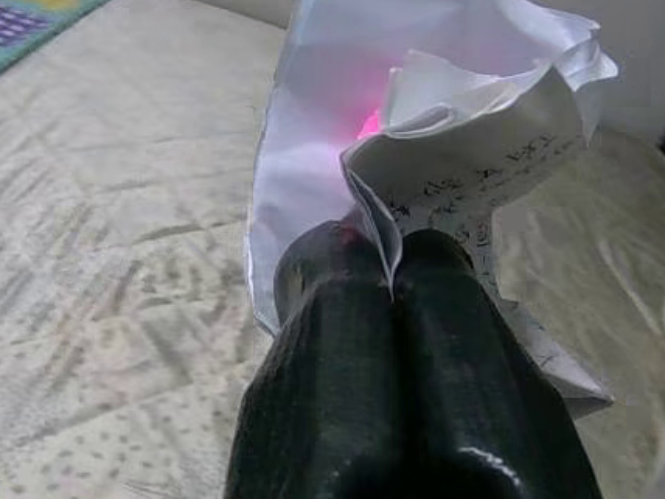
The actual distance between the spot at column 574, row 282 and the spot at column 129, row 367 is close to 59.3 centimetres.
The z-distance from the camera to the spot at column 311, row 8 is 10.9 centimetres.
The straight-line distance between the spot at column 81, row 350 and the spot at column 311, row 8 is 48.2 centimetres.
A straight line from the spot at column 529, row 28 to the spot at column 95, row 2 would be 115.5 centimetres long.
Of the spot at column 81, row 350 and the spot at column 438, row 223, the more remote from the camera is the spot at column 81, row 350.
